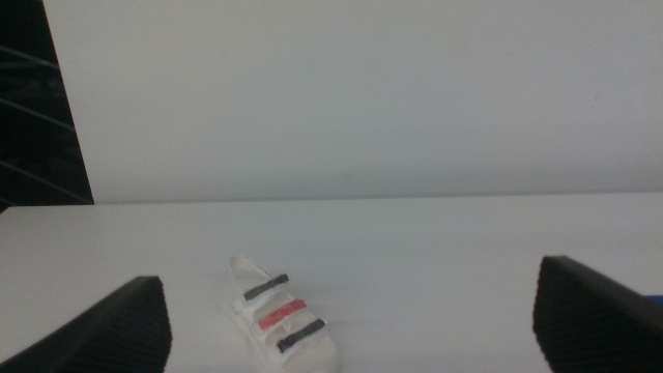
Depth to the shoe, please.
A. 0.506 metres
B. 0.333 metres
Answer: B
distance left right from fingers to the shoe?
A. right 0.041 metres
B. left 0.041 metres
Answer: B
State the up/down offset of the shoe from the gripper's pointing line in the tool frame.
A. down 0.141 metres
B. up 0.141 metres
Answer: A
